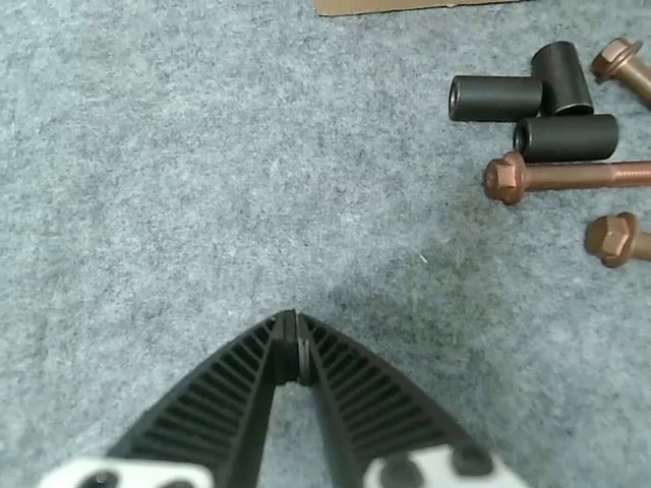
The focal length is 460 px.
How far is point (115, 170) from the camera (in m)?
0.203
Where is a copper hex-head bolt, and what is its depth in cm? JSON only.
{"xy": [615, 239], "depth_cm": 16.3}
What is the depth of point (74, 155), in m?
0.207
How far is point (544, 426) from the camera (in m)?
0.154
